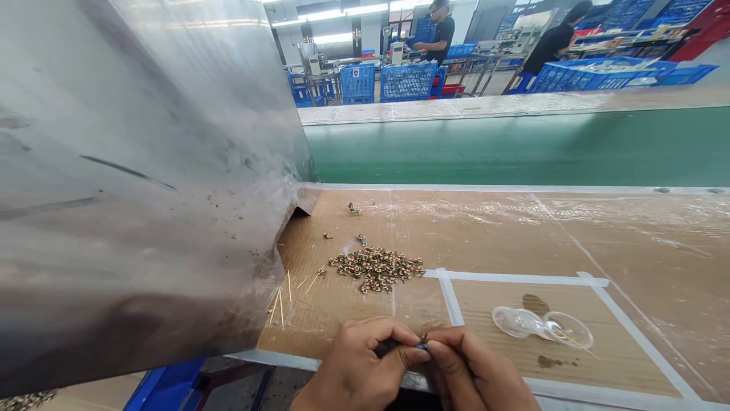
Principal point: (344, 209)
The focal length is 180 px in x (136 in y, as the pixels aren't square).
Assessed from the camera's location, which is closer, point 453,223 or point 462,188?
point 453,223

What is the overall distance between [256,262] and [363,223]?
20.9cm

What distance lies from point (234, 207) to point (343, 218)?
223 millimetres

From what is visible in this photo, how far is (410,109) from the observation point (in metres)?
0.868

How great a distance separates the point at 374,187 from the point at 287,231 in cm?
24.0

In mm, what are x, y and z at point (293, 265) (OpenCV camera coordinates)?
(-86, 126, 309)

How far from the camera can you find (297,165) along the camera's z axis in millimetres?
305

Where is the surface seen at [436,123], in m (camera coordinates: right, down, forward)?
(0.375, -0.463, 0.740)

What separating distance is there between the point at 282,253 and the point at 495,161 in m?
0.623

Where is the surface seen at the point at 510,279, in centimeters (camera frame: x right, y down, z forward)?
(24.0, 13.4, 26.2)

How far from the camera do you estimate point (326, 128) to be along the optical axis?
2.606 ft

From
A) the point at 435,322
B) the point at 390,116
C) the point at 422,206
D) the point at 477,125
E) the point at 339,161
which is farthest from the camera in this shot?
the point at 390,116

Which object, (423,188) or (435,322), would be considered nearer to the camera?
(435,322)

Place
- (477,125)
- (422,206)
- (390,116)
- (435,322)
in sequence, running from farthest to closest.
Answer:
(390,116)
(477,125)
(422,206)
(435,322)

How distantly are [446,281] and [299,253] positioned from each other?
0.786 feet

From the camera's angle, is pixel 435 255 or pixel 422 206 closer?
pixel 435 255

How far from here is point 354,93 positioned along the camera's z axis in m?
2.044

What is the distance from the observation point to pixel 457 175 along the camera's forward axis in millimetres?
463

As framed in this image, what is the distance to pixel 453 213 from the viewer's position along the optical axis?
0.359 meters

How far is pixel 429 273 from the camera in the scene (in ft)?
0.906

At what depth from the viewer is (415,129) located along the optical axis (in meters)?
0.715

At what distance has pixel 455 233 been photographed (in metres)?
0.324

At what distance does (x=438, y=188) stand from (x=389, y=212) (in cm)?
15.2
